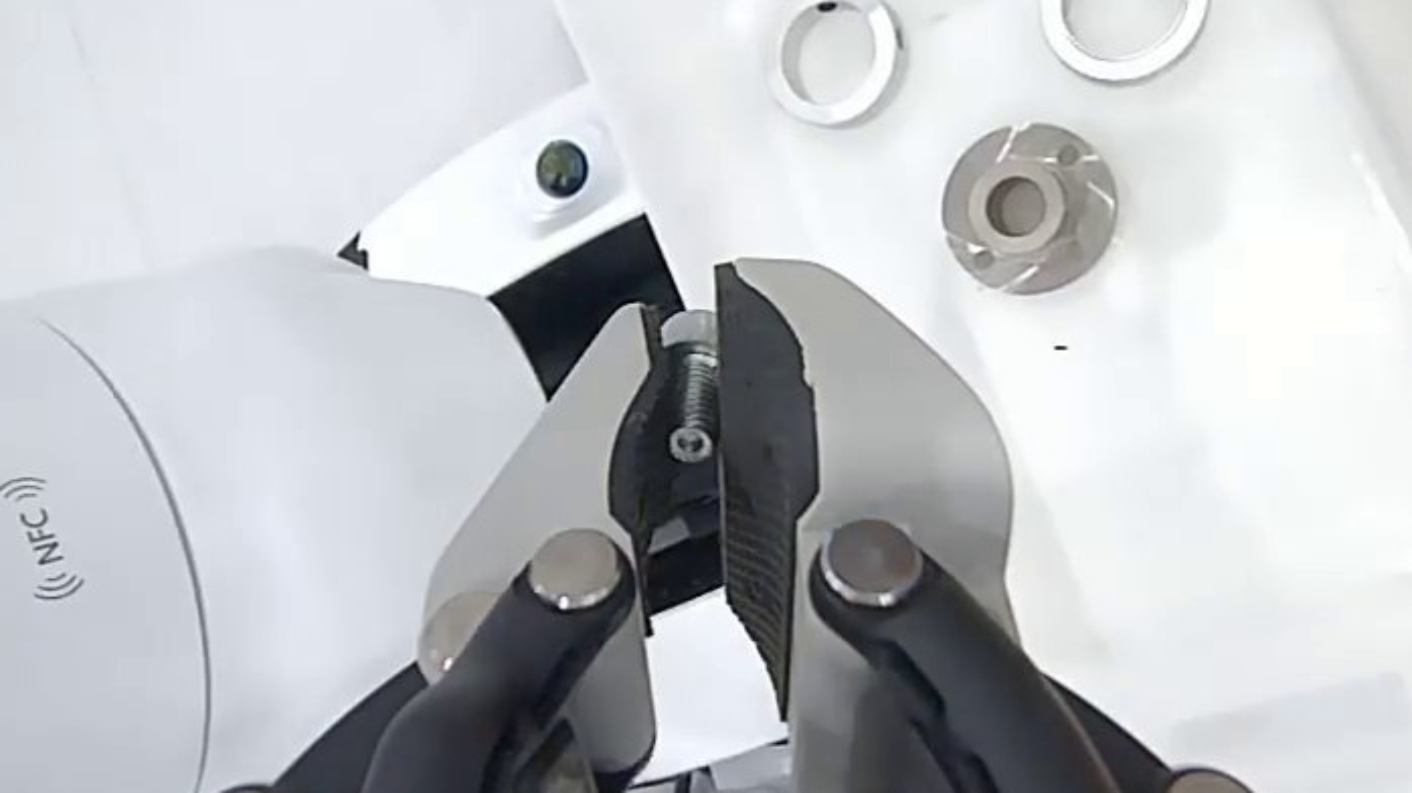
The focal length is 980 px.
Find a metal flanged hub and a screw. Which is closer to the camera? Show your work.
Metal flanged hub: pixel (1028, 199), depth ≈ 30.7 cm
Screw: pixel (704, 363), depth ≈ 12.7 cm
Depths: 12.7 < 30.7
Closer to the camera: screw
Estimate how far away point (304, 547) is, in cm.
33.7
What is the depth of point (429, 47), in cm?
126.8
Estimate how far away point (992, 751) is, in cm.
7.2
